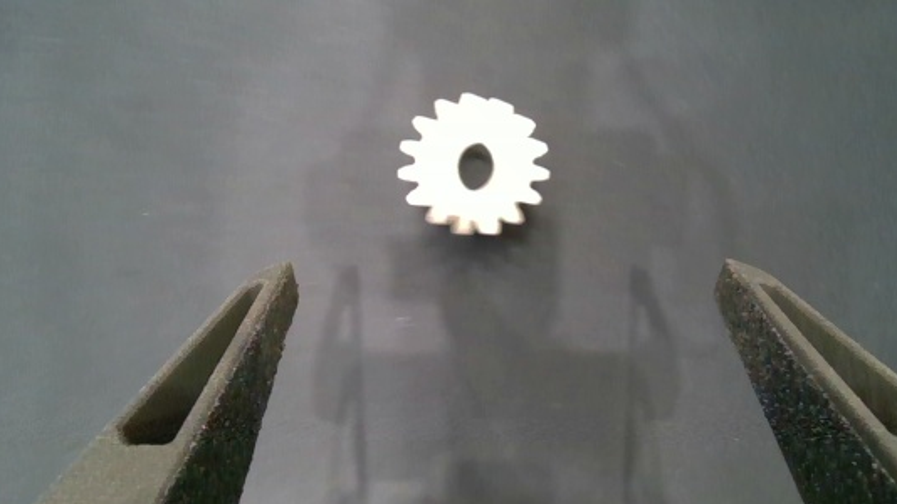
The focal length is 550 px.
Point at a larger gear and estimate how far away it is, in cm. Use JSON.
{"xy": [476, 123], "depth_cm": 16.6}
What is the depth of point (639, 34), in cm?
18.6
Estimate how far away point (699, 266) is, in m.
0.195
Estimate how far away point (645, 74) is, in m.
0.187
